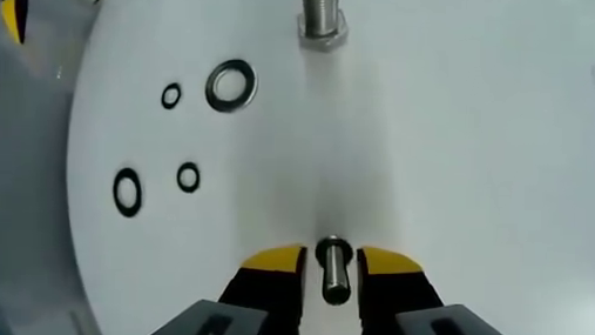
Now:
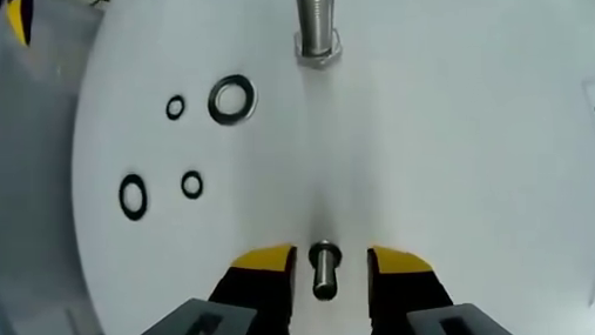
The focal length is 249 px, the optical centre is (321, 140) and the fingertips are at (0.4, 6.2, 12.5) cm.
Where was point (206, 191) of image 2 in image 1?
[202, 184]
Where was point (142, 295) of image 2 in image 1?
[139, 296]
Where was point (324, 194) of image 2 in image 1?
[329, 186]
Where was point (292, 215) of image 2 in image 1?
[296, 210]
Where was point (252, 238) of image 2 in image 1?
[252, 234]
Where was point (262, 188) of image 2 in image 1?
[263, 180]
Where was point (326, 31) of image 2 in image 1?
[331, 10]
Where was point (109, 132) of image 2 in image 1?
[104, 125]
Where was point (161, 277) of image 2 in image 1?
[157, 278]
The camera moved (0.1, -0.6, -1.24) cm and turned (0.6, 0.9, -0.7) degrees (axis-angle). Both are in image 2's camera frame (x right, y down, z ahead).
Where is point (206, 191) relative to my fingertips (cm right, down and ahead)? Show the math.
Match in image 1: (202, 184)
Lens distortion: too large to triangulate
Estimated depth ≈ 15.1 cm
Right of the camera ≈ -7.7 cm
Down from the camera ≈ 3.4 cm
From the fingertips = (right, down, depth) - fingertips = (-7.7, 3.4, 15.1) - (0.4, 6.2, 12.5) = (-8.1, -2.8, 2.6) cm
If I closed now, would that point be between the fingertips? no
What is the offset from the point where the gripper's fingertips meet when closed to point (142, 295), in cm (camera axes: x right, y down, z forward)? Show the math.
Match in image 1: (139, 296)
Lens distortion: too large to triangulate
Estimated depth ≈ 13.4 cm
Right of the camera ≈ -14.6 cm
Down from the camera ≈ 12.7 cm
From the fingertips = (right, down, depth) - fingertips = (-14.6, 12.7, 13.4) - (0.4, 6.2, 12.5) = (-15.0, 6.5, 0.9) cm
If I closed now, would that point be between the fingertips? no
